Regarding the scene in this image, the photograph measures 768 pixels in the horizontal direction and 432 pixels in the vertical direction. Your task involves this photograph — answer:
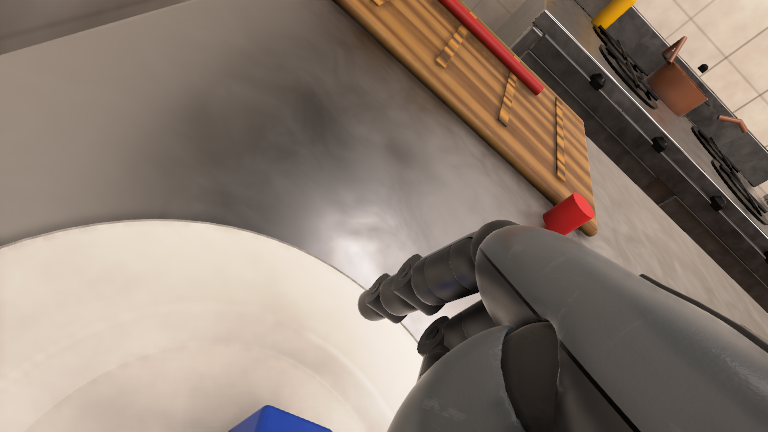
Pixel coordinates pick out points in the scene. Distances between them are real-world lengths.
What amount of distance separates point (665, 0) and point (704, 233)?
1.398 m

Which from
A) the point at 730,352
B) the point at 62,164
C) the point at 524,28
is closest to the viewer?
the point at 730,352

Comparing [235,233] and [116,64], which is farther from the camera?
[116,64]

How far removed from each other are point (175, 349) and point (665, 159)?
6.052 ft

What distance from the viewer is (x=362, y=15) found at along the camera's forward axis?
53.2 centimetres

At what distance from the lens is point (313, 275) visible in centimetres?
26.9

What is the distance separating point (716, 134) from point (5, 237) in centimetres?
292.7

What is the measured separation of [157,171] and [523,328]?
0.786 feet

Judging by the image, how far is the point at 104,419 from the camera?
17.9 cm

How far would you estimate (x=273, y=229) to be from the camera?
0.292 m

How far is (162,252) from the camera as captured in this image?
8.67 inches

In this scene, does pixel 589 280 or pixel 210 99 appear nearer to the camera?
pixel 589 280

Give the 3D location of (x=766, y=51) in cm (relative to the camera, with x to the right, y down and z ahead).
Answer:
(203.0, -87.3, 243.4)

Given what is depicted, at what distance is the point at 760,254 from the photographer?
174.8 cm

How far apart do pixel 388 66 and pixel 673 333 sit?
50.4 centimetres

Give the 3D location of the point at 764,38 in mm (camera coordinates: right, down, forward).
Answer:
(1997, -931, 2406)

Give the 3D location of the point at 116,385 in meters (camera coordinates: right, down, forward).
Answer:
(-0.110, 0.069, 0.188)

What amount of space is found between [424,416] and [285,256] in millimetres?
189

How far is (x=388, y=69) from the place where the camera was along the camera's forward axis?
0.527 metres

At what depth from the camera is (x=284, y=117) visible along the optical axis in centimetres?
36.2

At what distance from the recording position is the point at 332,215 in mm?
332

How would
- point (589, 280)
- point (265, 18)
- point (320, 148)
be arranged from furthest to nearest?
point (265, 18), point (320, 148), point (589, 280)

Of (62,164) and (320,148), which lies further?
(320,148)
